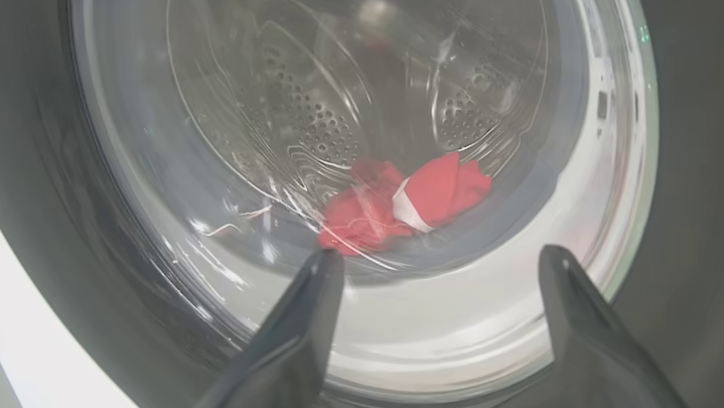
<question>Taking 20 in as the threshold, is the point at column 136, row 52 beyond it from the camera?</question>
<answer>no</answer>
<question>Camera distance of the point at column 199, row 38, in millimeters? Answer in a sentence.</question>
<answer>The z-distance from the camera to the point at column 199, row 38 is 356 mm.</answer>
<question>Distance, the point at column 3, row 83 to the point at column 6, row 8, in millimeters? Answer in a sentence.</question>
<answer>In the real scene, the point at column 3, row 83 and the point at column 6, row 8 are separated by 41 mm, point to point.</answer>
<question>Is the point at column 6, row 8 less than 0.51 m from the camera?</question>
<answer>yes</answer>
